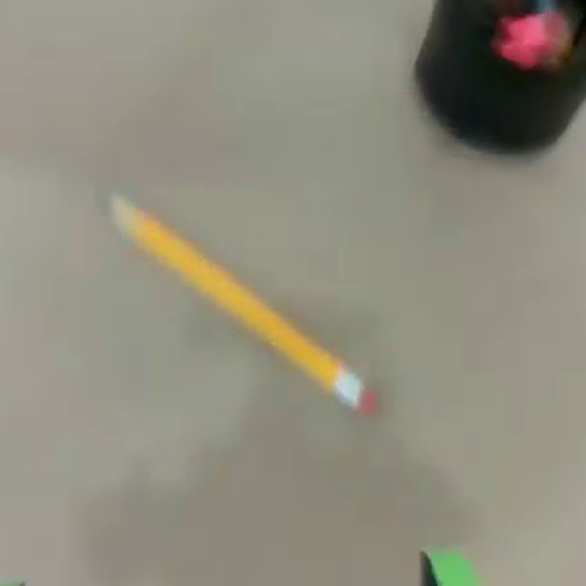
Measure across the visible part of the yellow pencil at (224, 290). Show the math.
Actual span ~ 15.5 cm
Edges: (111, 204), (375, 405)
Span in the image = sqrt((375 - 111)**2 + (405 - 204)**2) = 332 px
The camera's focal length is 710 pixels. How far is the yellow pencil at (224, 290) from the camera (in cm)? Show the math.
Depth = focal length * actual span / span in the image = 710 * 15.5 / 332 = 33.1 cm
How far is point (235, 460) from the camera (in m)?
0.318
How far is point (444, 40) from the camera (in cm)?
25.6
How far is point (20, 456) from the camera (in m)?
0.331
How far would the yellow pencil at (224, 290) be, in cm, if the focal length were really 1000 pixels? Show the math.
Depth = focal length * actual span / span in the image = 1000 * 15.5 / 332 = 46.7 cm
